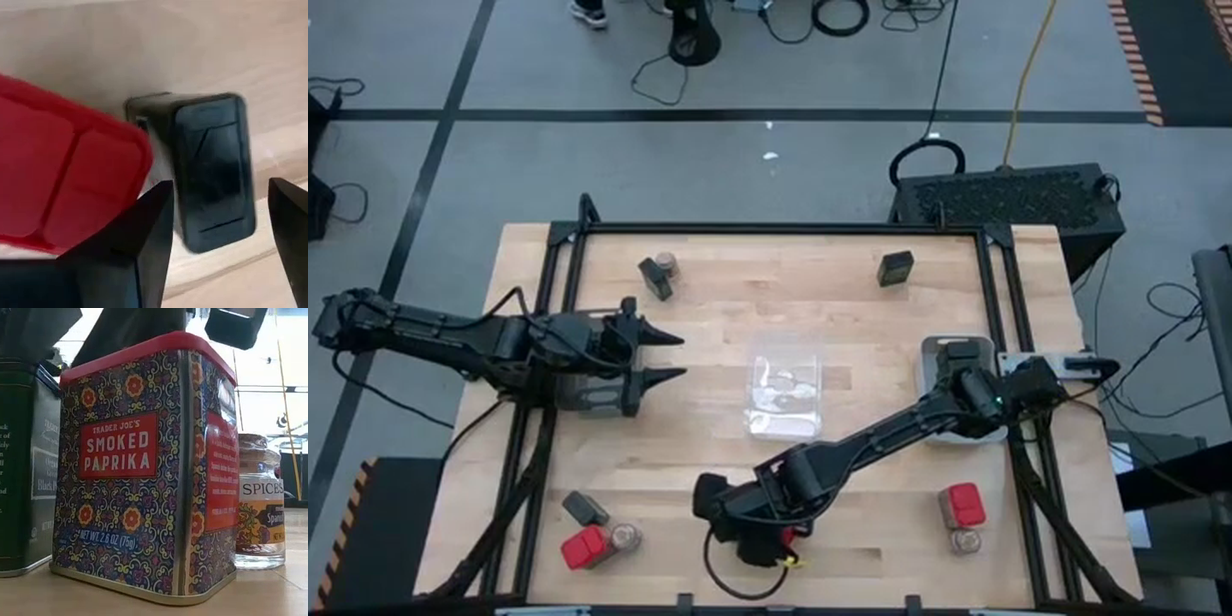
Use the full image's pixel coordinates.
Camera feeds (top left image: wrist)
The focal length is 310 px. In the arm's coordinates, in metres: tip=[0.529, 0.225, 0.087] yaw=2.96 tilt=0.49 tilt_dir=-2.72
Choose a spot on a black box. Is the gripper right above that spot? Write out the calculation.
Black box: pixel (208, 171)
Spot straight below the gripper: (216, 188)
Offset right in the picture ~ -0.003 m
Offset up in the picture ~ 0.007 m
Picture right, in the arm's axes = (cos(yaw), sin(yaw)) = (cos(2.96), sin(2.96)) = (-0.984, 0.181)
Picture up, in the arm's axes = (-sin(yaw), cos(yaw)) = (-0.181, -0.984)
Move = offset right * picture right + offset up * picture up = -0.003 * (-0.984, 0.181) + 0.007 * (-0.181, -0.984) = (0.002, -0.007) m
Target = tip + move = (0.529, 0.225) + (0.002, -0.007) = (0.531, 0.218) m
Distance to move = sqrt(0.002**2 + (-0.007)**2) = 0.007 m
Lined up (within 0.02 m)? 0.007 < 0.02, so yes
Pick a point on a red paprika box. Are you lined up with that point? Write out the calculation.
Red paprika box: pixel (14, 160)
Spot straight below the gripper: (216, 188)
Offset right in the picture ~ -0.063 m
Offset up in the picture ~ 0.014 m
Picture right, in the arm's axes = (cos(yaw), sin(yaw)) = (cos(2.96), sin(2.96)) = (-0.984, 0.181)
Picture up, in the arm's axes = (-sin(yaw), cos(yaw)) = (-0.181, -0.984)
Move = offset right * picture right + offset up * picture up = -0.063 * (-0.984, 0.181) + 0.014 * (-0.181, -0.984) = (0.059, -0.025) m
Target = tip + move = (0.529, 0.225) + (0.059, -0.025) = (0.588, 0.200) m
Distance to move = sqrt(0.059**2 + (-0.025)**2) = 0.064 m
Lined up (within 0.02 m)? 0.064 >= 0.02, so no
